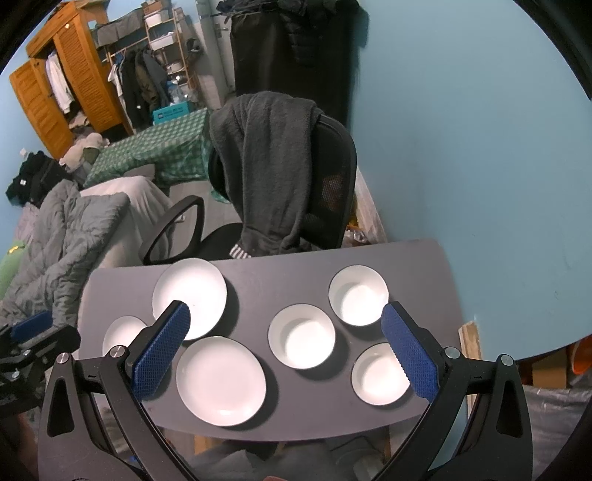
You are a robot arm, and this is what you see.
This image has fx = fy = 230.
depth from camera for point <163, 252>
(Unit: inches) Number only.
48.6
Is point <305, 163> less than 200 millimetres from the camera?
no
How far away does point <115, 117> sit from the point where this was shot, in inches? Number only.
58.2
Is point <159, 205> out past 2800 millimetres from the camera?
no
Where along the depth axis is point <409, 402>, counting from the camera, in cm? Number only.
29.8
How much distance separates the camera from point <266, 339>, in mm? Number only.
390
